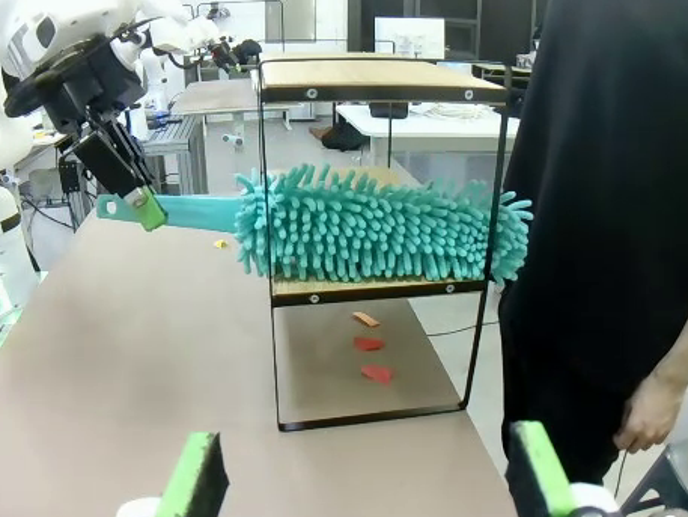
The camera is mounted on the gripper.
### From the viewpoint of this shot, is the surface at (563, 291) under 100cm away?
Yes.

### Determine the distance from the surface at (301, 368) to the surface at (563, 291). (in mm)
329mm.

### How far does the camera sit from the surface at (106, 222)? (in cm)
116cm.

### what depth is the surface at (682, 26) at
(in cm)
43cm.

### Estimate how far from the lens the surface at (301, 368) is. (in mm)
633mm.

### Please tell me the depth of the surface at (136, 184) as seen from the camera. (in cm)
43cm.

